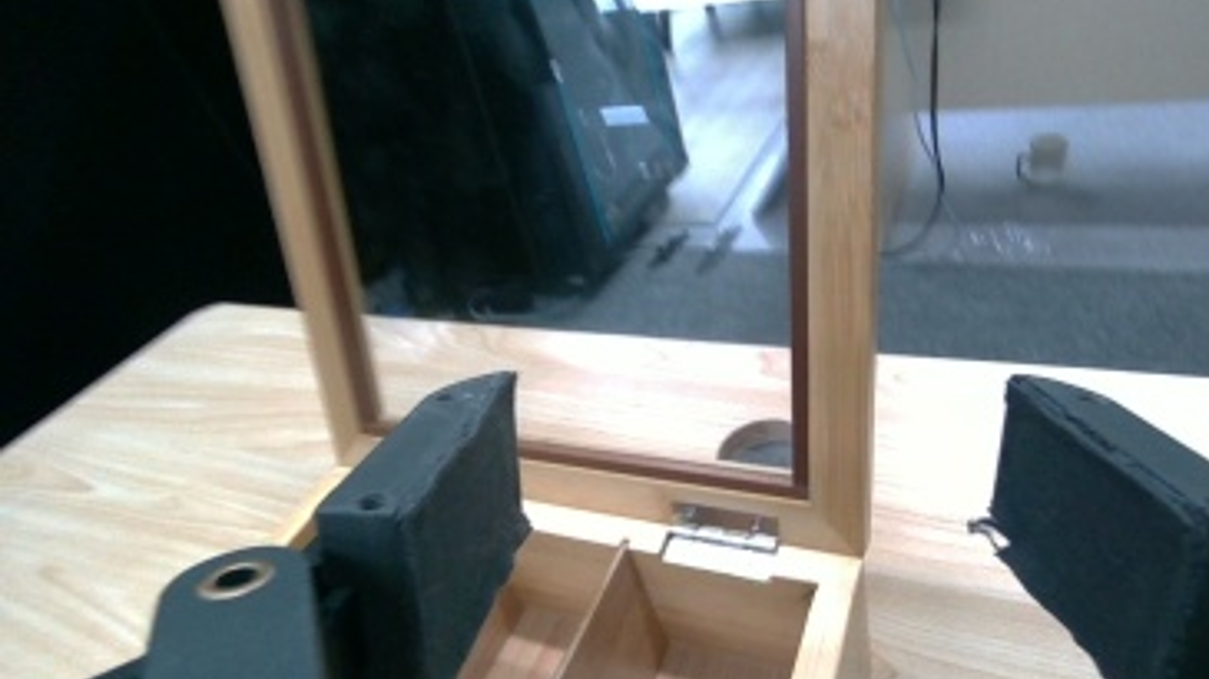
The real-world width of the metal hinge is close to 0.8 inches.
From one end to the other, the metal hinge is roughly 1.5 inches.
